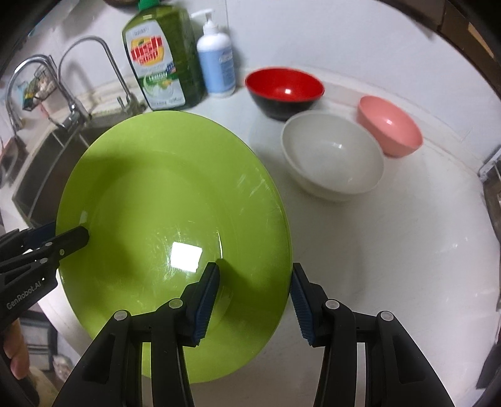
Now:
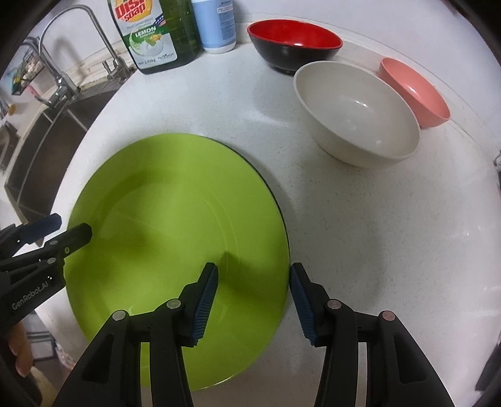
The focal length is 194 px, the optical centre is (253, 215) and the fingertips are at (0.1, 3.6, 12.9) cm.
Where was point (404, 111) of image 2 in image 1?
[373, 150]
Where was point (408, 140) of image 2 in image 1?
[376, 175]
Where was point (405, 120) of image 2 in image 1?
[374, 158]
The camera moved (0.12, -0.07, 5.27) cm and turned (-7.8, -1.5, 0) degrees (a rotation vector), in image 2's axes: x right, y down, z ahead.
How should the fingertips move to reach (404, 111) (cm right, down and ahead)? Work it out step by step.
Same point in image 1: (373, 150)
Lens distortion: too large to triangulate
Estimated depth: about 13.0 cm
Right of the camera: about 15.5 cm
Down from the camera: about -10.6 cm
From the fingertips = (right, down, depth) - fingertips = (15.5, -10.6, 13.0) - (0.1, 3.6, 12.9) = (15.4, -14.2, 0.1) cm
Between the fingers? no
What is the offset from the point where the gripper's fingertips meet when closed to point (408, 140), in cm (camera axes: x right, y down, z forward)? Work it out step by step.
Same point in image 1: (376, 175)
Lens distortion: too large to triangulate
Estimated depth: about 12.6 cm
Right of the camera: about 14.5 cm
Down from the camera: about -7.0 cm
From the fingertips = (right, down, depth) - fingertips = (14.5, -7.0, 12.6) - (0.1, 3.6, 12.9) = (14.4, -10.6, -0.3) cm
Between the fingers? no
